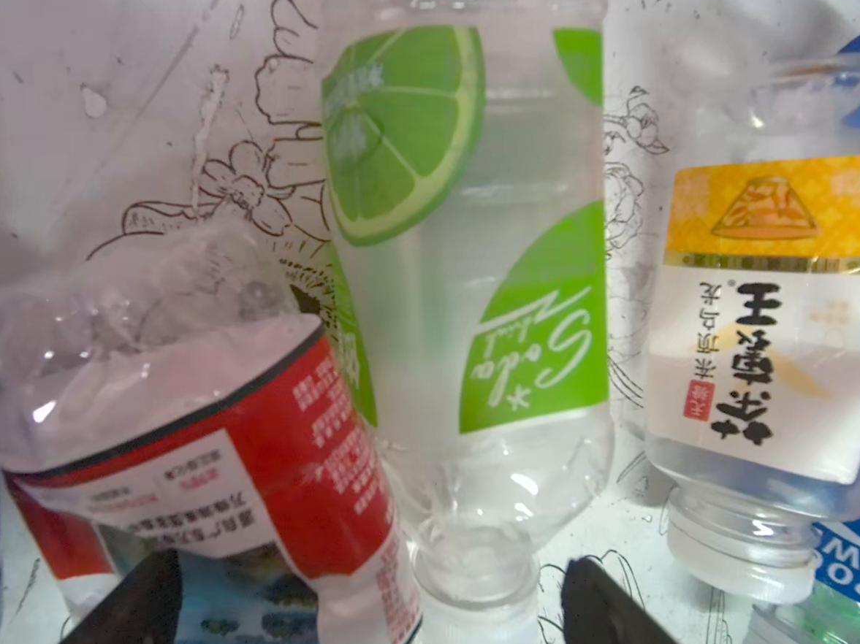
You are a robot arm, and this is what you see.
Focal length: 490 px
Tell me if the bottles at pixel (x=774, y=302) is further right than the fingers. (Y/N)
Y

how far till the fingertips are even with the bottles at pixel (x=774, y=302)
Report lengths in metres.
0.065m

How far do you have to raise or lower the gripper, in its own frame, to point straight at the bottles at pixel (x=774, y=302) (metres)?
up by 0.025m

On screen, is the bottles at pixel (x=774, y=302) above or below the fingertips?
above

